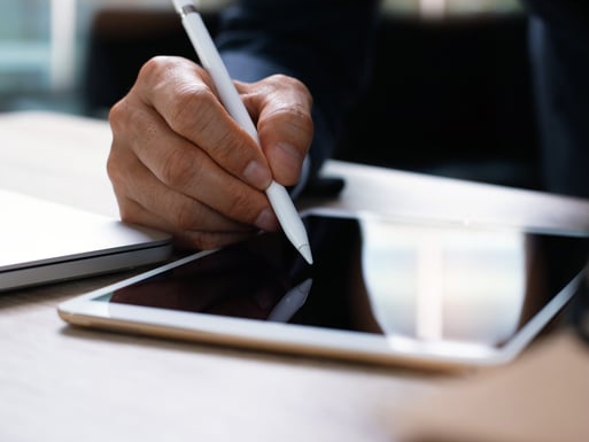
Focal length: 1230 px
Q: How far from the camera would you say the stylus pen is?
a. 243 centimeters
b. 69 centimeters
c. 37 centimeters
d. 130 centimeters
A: b
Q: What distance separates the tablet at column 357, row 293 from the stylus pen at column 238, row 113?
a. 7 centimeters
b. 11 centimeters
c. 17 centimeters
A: c
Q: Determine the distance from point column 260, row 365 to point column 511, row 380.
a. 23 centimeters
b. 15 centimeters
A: b
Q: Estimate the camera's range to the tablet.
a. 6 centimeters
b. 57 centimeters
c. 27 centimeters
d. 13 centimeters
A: b
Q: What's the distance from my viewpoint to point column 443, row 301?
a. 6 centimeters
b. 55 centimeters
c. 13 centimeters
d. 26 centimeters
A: b
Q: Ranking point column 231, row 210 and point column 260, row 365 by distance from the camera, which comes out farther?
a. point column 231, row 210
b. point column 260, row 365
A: a
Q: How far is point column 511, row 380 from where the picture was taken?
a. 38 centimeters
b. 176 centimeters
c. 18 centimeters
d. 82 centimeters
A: a
